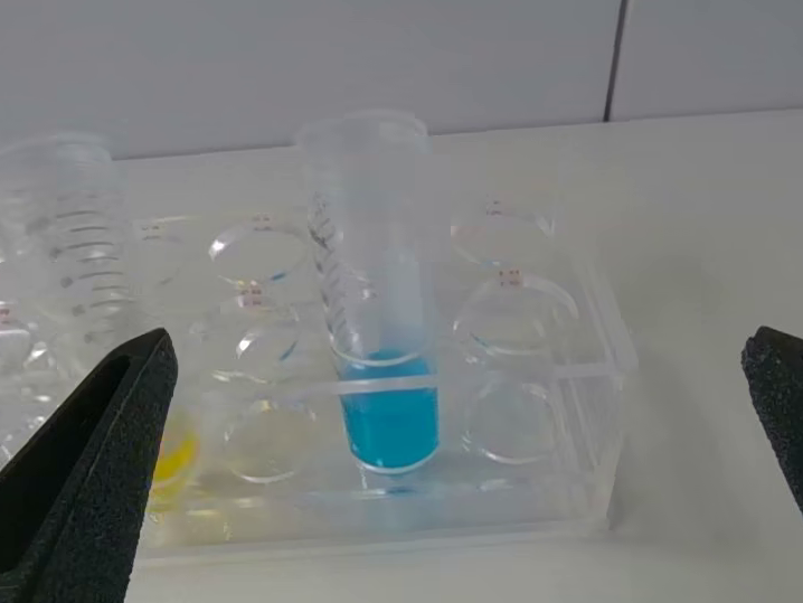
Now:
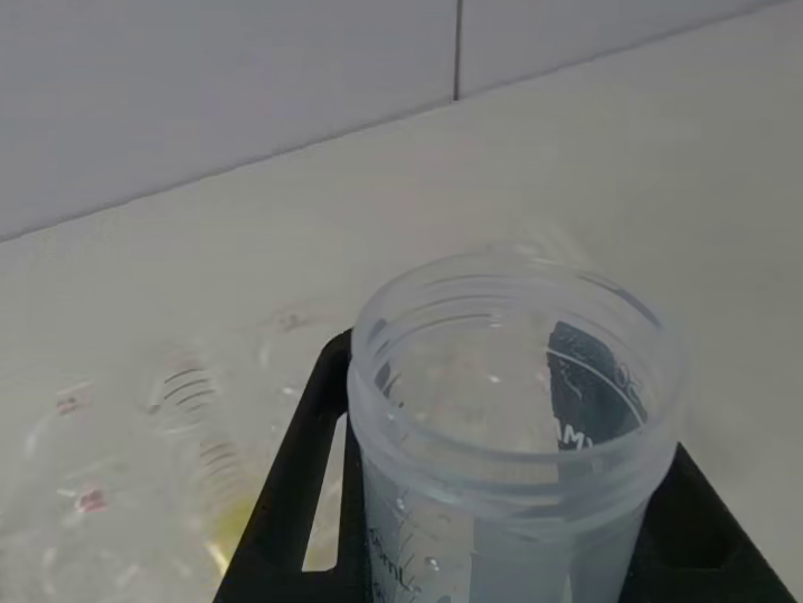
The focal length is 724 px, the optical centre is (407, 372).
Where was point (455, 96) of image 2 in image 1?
[605, 118]
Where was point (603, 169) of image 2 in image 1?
[738, 212]
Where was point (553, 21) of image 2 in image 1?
[730, 53]
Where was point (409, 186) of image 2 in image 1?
[517, 185]
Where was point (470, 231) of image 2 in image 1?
[559, 238]
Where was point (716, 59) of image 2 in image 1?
out of view
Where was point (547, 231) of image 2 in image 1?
[644, 256]
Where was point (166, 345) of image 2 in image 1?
[220, 267]
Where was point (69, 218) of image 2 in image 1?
[199, 150]
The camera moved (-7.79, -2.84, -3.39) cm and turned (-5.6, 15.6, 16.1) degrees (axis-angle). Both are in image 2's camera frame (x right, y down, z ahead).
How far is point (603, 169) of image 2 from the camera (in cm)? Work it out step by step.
Same point in image 1: (738, 212)
Lens distortion: small
Without the rotation = (738, 212) rotated by (5.6, -15.6, -16.1) degrees = (467, 95)
Parallax in x = 467 - 603 = -136 px
Pixels from centre = 467 - 407 = 60 px
Depth = (focal length · move right - pixels from centre · move ahead) / parallax = (724 · (-7.79) - 60 · (-3.39)) / (-136) = (-5639.96 - (-203.4)) / (-136) = -5436.56 / (-136) = 40.0 cm
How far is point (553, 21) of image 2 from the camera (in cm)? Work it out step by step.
Same point in image 1: (730, 53)
Lens distortion: small
Without the rotation = (730, 53) rotated by (5.6, -15.6, -16.1) degrees = (421, -62)
Parallax in x = 421 - 553 = -132 px
Pixels from centre = 421 - 407 = 14 px
Depth = (focal length · move right - pixels from centre · move ahead) / parallax = (724 · (-7.79) - 14 · (-3.39)) / (-132) = (-5639.96 - (-47.46)) / (-132) = -5592.5 / (-132) = 42.4 cm
